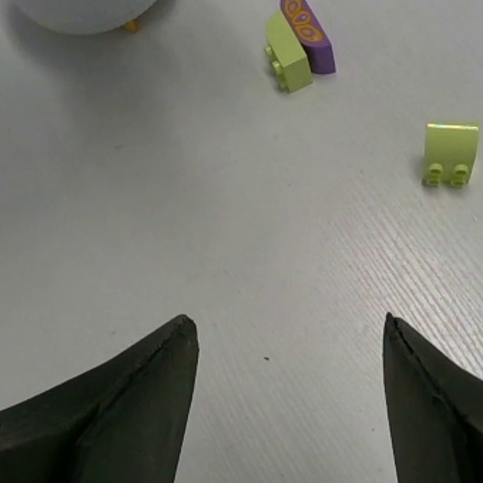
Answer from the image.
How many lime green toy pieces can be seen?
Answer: Two
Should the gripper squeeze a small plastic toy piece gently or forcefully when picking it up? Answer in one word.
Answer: Gently
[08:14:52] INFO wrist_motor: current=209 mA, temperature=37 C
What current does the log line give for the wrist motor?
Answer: 209 mA
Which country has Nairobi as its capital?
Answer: Nairobi is the capital of Kenya.
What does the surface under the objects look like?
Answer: It is a plain grey surface with faint diagonal lines on part of it.
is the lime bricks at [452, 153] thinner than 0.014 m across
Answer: no
